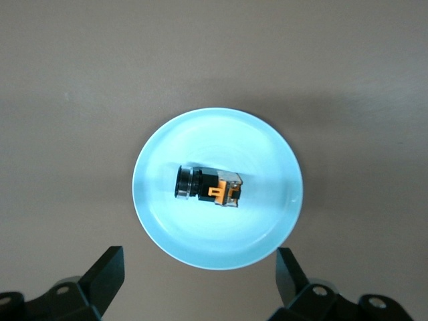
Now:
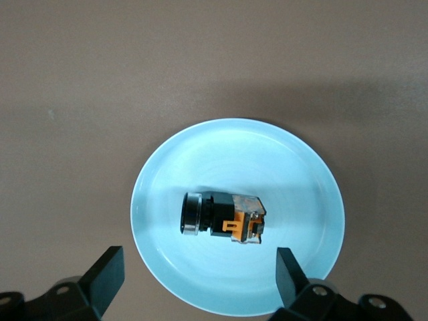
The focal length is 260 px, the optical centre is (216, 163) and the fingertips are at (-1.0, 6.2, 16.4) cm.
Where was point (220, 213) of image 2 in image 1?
[207, 181]
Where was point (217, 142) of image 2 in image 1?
[207, 126]
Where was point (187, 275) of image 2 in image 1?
[177, 238]
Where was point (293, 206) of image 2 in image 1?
[264, 182]
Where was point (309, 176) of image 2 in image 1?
[277, 158]
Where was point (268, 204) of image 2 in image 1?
[244, 179]
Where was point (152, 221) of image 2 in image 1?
[150, 191]
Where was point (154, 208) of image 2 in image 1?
[152, 179]
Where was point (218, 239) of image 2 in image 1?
[204, 203]
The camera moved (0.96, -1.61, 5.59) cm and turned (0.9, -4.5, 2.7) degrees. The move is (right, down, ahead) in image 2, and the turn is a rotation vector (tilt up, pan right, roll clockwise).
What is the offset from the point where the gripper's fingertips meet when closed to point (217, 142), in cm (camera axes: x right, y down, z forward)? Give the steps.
Match in image 1: (207, 126)
Lens distortion: small, but the shift is too small to rely on once the turn is undone
Depth ≈ 22.0 cm
Right of the camera = (x − centre x) × depth / focal length = (217 − 216) × 22.0 / 260 = 0.1 cm
Down from the camera = (y − centre y) × depth / focal length = (142 − 163) × 22.0 / 260 = -1.8 cm
Offset = (right, down, depth) − fingertips = (0.1, -1.8, 22.0) − (-1.0, 6.2, 16.4) = (1.1, -8.0, 5.6) cm
Would the fingertips close on that exact spot? no
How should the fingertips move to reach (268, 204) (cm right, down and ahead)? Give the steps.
Match in image 1: (244, 179)
Lens distortion: small
With the camera's turn undone = (244, 179) rotated by (-0.9, 4.5, -2.7) degrees = (266, 181)
Parallax in y = 181 − 204 = -23 px
Pixels from centre = 181 − 163 = 18 px
Depth = (focal length × move down − pixels from centre × move ahead) / parallax = (260 × (-1.61) − 18 × 5.59) / (-23) = (-418.6 − 100.62) / (-23) = -519.22 / (-23) = 22.6 cm
Right of the camera = (x − centre x) × depth / focal length = (268 − 216) × 22.6 / 260 = 4.5 cm
Down from the camera = (y − centre y) × depth / focal length = (204 − 163) × 22.6 / 260 = 3.6 cm
Offset = (right, down, depth) − fingertips = (4.5, 3.6, 22.6) − (-1.0, 6.2, 16.4) = (5.5, -2.6, 6.2) cm
Would the fingertips close on that exact spot? no
